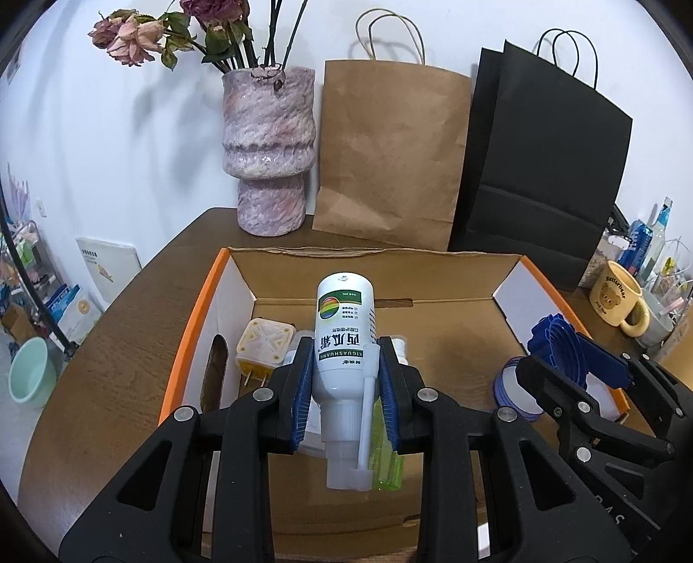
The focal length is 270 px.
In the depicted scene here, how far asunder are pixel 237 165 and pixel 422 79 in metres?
0.260

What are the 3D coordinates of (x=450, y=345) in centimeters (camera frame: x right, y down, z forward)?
(10.4, 7.0, 24.4)

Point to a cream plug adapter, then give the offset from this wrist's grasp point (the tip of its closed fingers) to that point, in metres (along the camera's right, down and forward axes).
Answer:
[262,347], offset (-0.062, 0.020, 0.058)

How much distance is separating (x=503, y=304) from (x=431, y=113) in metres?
0.256

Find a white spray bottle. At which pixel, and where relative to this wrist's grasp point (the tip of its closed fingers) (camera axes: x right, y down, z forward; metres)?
(345, 342), offset (0.000, -0.008, -0.027)

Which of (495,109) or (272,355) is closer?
(272,355)

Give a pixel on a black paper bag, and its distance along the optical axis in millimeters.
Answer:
(542, 173), 256 millimeters

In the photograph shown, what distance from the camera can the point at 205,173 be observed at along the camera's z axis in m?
0.433

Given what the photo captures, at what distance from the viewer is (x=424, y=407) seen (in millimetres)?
72

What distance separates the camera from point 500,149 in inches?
10.01

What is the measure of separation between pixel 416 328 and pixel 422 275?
0.055 meters

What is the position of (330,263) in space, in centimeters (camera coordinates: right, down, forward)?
(-1.4, -1.0, 24.8)

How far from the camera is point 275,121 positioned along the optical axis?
0.875 ft

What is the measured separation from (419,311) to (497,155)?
8.25 inches

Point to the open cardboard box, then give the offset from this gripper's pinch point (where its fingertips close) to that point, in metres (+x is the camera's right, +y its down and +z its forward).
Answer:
(455, 277), offset (0.120, -0.031, 0.144)

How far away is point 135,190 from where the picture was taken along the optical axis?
1.536 feet

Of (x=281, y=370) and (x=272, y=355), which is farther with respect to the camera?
(x=272, y=355)

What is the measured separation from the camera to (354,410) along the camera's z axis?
0.297ft

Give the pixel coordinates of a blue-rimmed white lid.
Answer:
(516, 390)

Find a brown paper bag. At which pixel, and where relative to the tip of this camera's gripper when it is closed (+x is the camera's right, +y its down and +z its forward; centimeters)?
[390,156], offset (6.0, -19.0, 19.3)

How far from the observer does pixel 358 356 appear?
10.0cm

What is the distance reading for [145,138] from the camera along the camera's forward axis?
39.1cm

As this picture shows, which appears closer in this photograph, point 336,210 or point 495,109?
point 495,109
